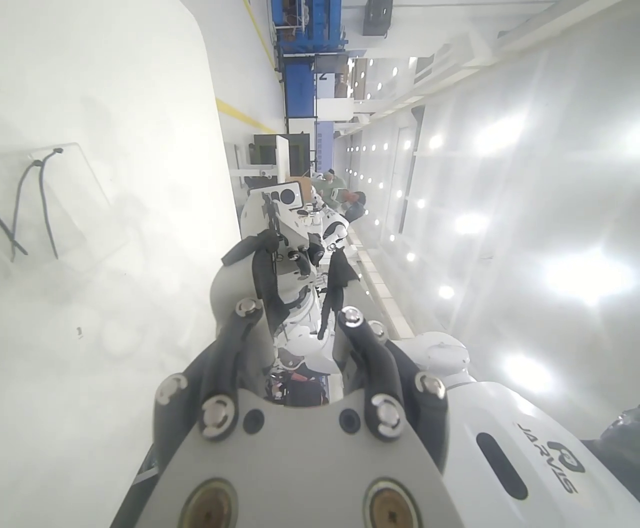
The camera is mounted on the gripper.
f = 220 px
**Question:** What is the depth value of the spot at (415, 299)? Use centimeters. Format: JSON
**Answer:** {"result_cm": 566.1}

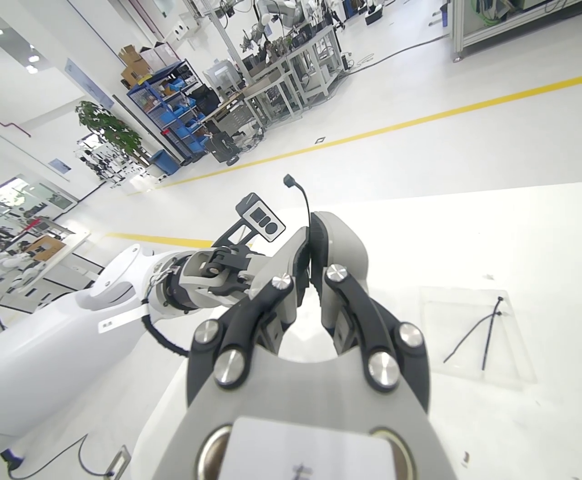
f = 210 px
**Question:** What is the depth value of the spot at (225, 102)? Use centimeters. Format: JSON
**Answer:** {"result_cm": 357.7}

